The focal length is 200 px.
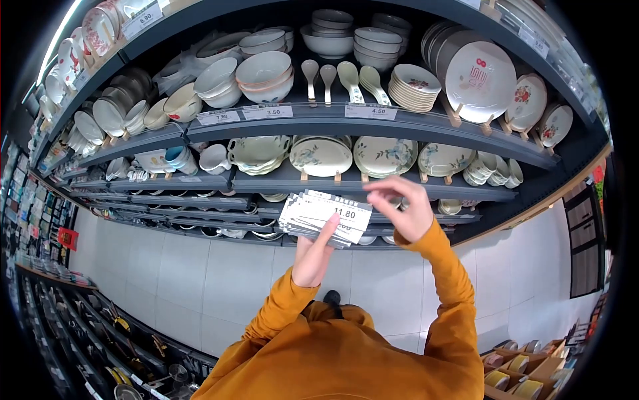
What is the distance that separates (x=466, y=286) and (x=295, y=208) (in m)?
0.36

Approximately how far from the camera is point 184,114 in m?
0.37

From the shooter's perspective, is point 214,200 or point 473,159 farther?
point 214,200

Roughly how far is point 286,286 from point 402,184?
22.7 centimetres

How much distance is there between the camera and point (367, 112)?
0.35m

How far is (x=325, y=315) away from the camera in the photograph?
538 millimetres

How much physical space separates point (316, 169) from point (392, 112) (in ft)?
1.08

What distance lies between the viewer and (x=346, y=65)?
370 mm

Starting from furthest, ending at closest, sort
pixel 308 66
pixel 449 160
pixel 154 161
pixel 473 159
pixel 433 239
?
pixel 154 161, pixel 449 160, pixel 473 159, pixel 308 66, pixel 433 239

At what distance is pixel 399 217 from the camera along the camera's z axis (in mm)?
263

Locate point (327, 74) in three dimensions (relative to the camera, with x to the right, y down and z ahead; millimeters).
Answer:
(45, -295, 397)

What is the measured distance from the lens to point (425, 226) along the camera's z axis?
25.5 cm

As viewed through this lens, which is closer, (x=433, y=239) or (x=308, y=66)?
(x=433, y=239)

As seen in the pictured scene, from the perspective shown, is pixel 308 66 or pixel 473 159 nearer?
pixel 308 66

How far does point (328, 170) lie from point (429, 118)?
1.122 feet

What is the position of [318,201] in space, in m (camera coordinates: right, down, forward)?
(0.015, -0.004, 0.287)

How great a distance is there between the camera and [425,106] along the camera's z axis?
1.063 feet

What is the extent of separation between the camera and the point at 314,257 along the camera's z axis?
0.28 m

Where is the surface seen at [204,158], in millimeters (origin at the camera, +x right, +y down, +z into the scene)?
(-379, -167, 666)

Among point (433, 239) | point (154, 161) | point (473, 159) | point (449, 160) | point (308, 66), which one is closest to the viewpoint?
point (433, 239)

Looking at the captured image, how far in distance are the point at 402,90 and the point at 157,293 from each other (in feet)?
7.97

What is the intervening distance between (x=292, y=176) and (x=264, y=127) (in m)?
0.18

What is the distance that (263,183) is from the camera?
26.57 inches
